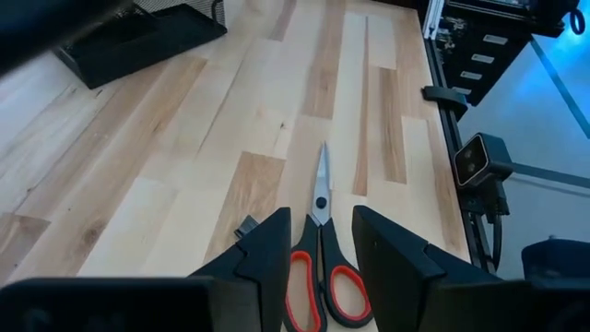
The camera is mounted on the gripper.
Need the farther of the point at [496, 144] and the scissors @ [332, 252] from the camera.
The point at [496, 144].
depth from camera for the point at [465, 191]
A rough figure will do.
About 0.31 m.
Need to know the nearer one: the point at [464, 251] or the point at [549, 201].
The point at [464, 251].
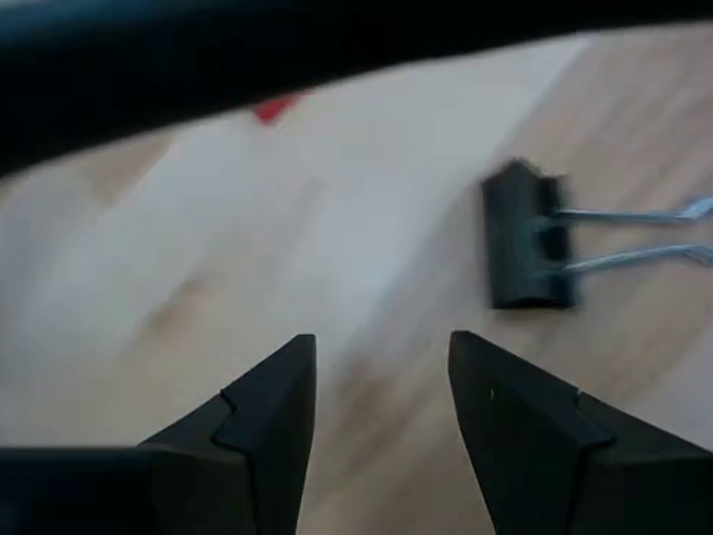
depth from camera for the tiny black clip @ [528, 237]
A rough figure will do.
About 0.12 m.
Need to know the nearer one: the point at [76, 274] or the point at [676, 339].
The point at [676, 339].
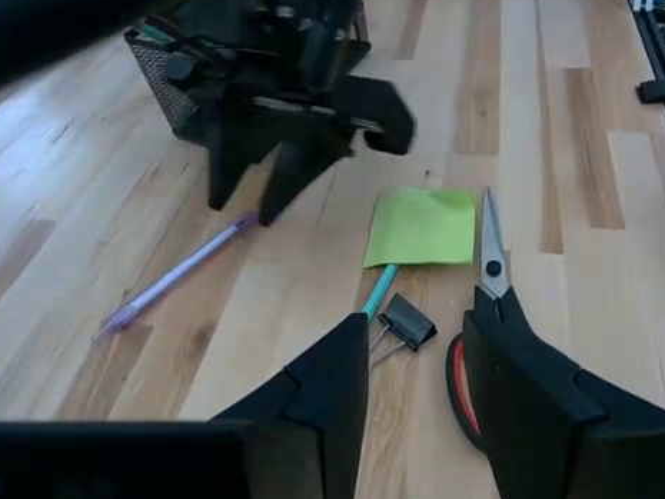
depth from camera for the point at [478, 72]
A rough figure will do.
About 0.46 m.
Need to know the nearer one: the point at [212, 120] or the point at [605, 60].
The point at [212, 120].
